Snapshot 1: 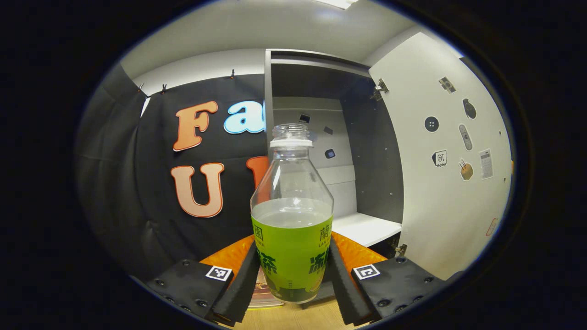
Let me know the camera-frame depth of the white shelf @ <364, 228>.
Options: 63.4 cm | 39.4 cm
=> 39.4 cm
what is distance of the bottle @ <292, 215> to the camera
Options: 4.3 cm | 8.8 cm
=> 8.8 cm
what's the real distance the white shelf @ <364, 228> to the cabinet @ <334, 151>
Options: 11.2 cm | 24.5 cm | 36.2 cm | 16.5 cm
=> 36.2 cm
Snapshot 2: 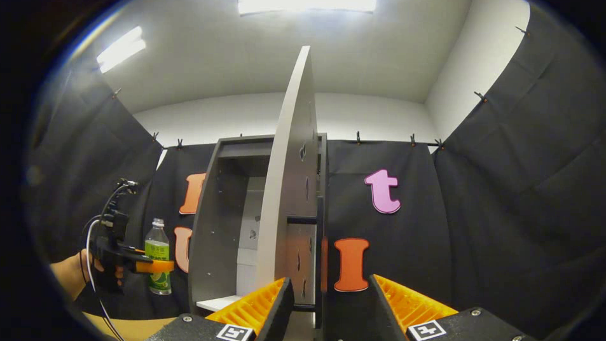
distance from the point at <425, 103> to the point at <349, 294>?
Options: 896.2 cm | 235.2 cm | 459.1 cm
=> 235.2 cm
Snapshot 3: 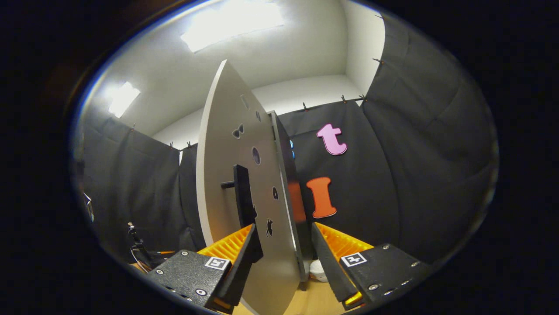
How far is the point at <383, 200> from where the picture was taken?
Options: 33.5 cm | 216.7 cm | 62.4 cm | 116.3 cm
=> 62.4 cm
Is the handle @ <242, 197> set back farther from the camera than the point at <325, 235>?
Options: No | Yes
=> Yes
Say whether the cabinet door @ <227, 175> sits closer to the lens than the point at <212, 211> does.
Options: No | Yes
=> No
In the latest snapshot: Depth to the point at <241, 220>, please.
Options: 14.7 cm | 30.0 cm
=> 14.7 cm
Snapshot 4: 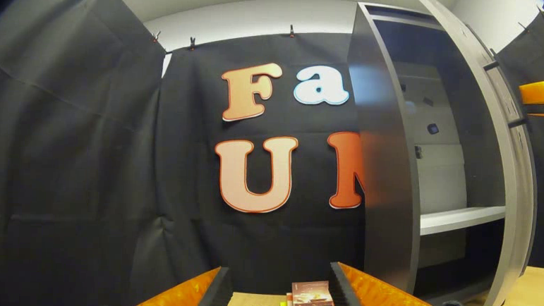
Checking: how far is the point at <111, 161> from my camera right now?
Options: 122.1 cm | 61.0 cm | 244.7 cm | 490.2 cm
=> 61.0 cm
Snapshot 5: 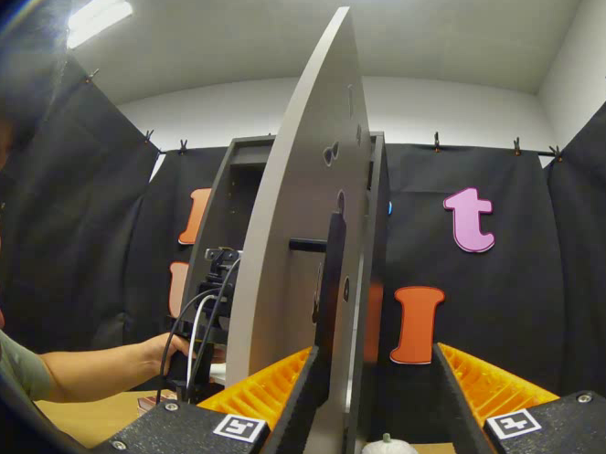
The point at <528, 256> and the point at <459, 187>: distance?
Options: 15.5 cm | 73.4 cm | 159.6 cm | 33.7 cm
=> 33.7 cm
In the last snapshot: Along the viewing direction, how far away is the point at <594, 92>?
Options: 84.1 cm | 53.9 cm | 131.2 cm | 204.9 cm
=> 84.1 cm
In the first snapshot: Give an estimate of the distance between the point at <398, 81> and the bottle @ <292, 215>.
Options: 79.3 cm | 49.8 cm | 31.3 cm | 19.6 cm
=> 49.8 cm
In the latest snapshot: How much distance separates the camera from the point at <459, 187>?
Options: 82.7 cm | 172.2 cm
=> 82.7 cm
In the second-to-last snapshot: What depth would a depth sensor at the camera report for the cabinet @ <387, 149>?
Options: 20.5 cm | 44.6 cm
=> 44.6 cm
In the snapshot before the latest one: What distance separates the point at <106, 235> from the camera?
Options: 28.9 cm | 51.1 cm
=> 51.1 cm
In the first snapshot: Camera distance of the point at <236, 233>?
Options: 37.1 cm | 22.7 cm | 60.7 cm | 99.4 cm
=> 60.7 cm
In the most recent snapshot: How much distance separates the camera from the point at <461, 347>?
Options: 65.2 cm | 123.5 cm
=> 65.2 cm
